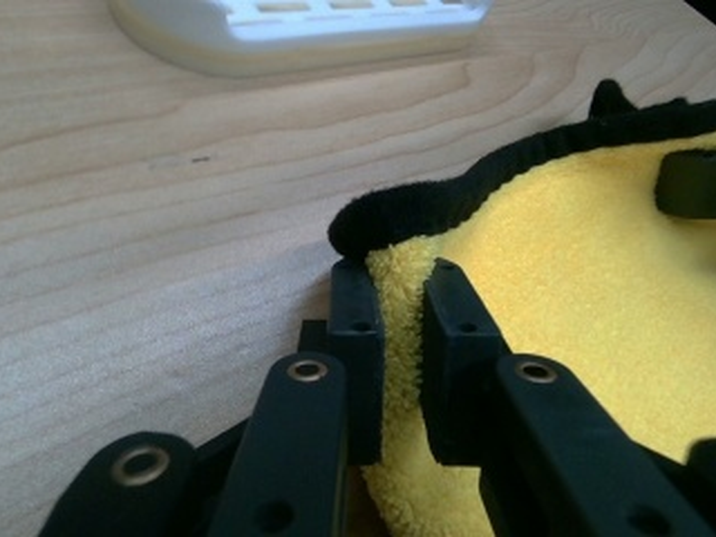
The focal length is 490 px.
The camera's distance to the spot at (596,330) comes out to 0.132 m.
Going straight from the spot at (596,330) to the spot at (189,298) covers 0.106 m.
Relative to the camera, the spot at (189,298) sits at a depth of 0.112 m.
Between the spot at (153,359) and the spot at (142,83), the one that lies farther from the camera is the spot at (142,83).
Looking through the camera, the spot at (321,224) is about 0.138 m away.
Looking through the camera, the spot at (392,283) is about 0.094 m away.
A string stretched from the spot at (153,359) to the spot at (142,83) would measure 0.088 m.
